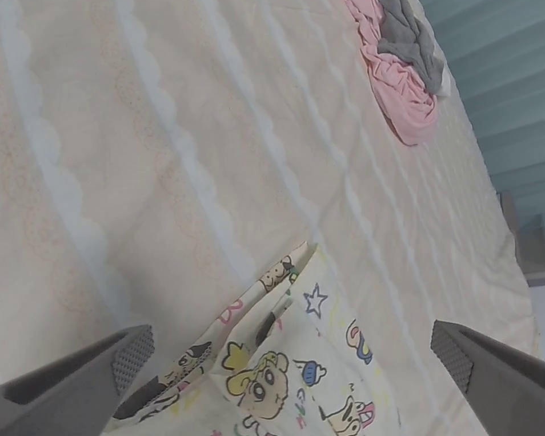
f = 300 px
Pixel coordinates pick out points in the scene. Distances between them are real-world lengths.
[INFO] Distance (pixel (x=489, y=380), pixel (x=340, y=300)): 17.8 centimeters
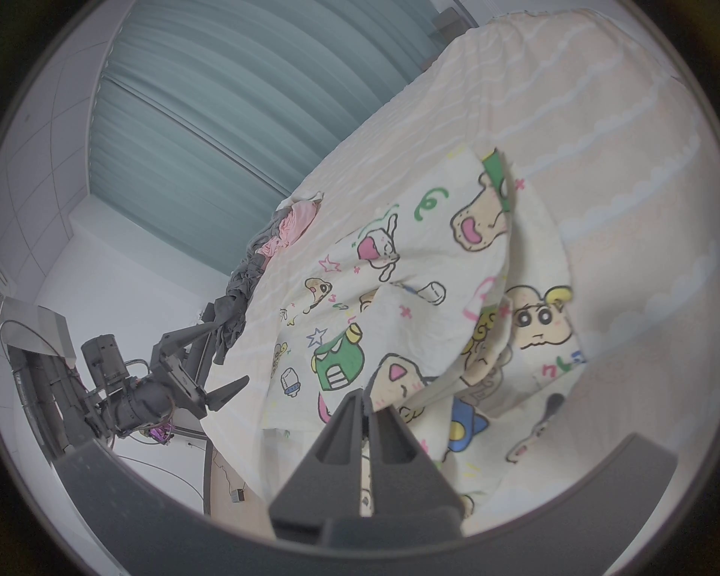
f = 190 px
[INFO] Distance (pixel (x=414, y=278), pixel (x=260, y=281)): 70.3 centimeters
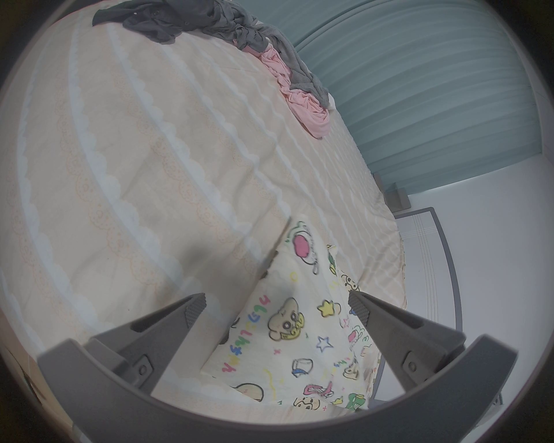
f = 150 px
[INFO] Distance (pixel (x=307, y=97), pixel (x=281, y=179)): 27.6 centimeters
